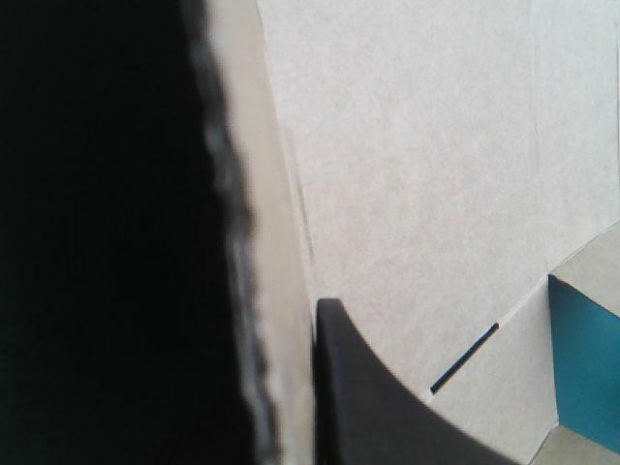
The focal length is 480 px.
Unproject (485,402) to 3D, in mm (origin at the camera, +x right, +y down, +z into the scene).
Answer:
(96, 103, 257)

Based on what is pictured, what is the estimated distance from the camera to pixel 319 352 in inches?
3.90

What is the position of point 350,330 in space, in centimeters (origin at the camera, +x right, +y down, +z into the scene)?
(0.9, 2.5, 9.8)

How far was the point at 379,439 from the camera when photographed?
0.06 meters

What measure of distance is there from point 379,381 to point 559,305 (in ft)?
0.91

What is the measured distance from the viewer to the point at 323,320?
0.10m

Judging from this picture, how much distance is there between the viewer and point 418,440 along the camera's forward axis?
0.06 metres

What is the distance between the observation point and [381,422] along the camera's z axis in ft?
0.22

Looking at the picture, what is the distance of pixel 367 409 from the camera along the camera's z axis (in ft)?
0.23

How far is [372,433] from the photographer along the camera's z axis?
6.5 centimetres

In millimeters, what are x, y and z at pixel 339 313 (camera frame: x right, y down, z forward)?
(7, 23, 106)

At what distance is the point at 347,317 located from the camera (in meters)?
0.10

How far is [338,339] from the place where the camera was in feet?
0.31
